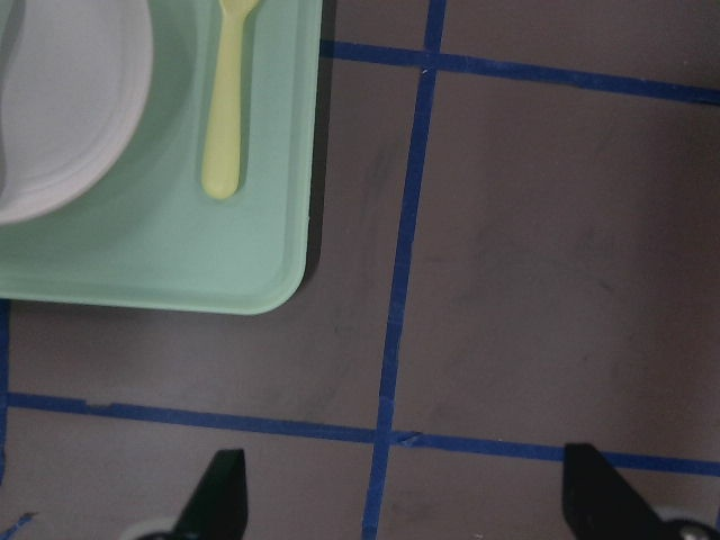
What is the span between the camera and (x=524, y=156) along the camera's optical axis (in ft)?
1.04

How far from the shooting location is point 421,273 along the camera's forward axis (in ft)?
1.07

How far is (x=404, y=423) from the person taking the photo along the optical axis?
336mm

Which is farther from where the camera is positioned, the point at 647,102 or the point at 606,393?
the point at 606,393

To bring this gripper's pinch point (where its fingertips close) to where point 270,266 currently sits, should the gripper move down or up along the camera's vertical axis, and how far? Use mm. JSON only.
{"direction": "up", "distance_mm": 61}

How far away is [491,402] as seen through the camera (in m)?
0.34

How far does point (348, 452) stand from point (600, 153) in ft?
0.81

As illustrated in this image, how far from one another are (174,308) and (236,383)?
61 millimetres

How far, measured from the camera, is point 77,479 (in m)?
0.34

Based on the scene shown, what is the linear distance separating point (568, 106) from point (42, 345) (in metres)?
0.36

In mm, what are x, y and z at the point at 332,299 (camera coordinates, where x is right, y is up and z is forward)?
(-18, -17, 326)

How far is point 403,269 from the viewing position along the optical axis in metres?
0.33

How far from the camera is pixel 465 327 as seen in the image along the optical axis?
1.083 ft

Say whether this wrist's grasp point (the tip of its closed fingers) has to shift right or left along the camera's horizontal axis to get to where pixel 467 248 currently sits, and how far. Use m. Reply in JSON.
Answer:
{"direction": "right", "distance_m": 0.053}

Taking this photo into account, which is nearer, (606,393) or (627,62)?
(627,62)

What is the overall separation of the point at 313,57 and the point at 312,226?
0.10 metres

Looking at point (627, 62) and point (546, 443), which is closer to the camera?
point (627, 62)

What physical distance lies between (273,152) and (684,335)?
0.28m

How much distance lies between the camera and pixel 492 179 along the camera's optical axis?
31.9 centimetres

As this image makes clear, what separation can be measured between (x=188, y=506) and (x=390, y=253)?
22.4cm

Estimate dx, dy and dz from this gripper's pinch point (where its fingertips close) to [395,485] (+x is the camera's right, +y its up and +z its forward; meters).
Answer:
(0.010, -0.082, 0.181)

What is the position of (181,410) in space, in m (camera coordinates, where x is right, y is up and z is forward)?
(-0.114, -0.088, 0.332)

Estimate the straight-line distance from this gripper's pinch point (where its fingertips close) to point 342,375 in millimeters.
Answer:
173

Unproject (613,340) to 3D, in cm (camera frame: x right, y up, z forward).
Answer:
(16.1, -4.4, 33.3)

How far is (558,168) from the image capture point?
1.048 ft
